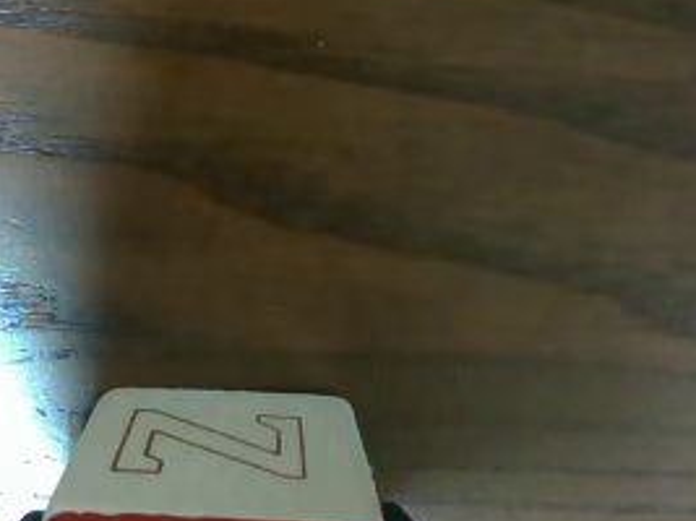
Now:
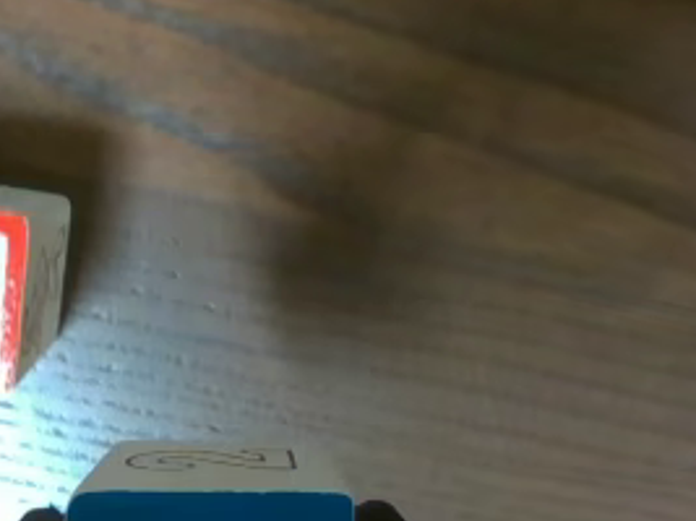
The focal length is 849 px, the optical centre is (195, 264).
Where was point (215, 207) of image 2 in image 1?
[544, 354]
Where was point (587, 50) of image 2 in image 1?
out of view
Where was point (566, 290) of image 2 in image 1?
out of view
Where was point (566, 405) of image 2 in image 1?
out of view
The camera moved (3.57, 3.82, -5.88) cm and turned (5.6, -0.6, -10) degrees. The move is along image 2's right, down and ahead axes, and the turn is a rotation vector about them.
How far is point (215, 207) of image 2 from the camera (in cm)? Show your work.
Match in image 1: (544, 354)
Lens distortion: small
Without the rotation = (544, 354) rotated by (-5.6, 0.6, 10) degrees = (532, 501)
Disparity in x = 532 - 215 = 317 px
Pixels from centre = 532 - 195 = 337 px
Depth = (focal length · move right - pixels from centre · move ahead) / disparity = (849 · 3.57 - 337 · (-5.88)) / 317 = (3030.93 - (-1981.56)) / 317 = 5012.49 / 317 = 15.8 cm
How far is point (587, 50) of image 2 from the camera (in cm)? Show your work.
Match in image 1: out of view, so can't triangulate
Depth ≈ 14.8 cm
